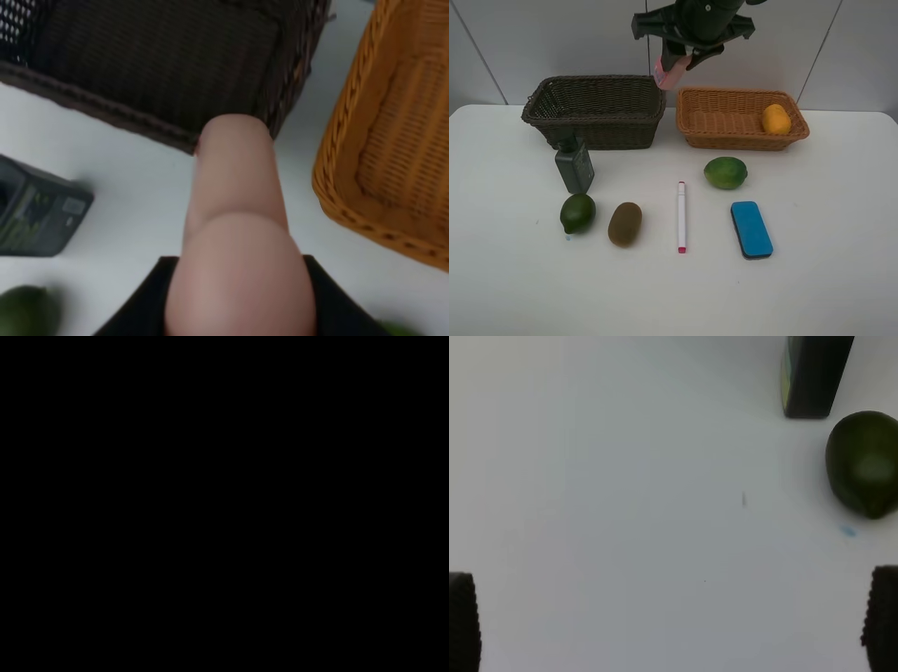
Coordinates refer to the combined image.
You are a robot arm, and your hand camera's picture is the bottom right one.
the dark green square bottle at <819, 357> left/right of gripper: right
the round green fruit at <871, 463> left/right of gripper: right
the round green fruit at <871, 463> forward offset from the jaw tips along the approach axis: 9 inches
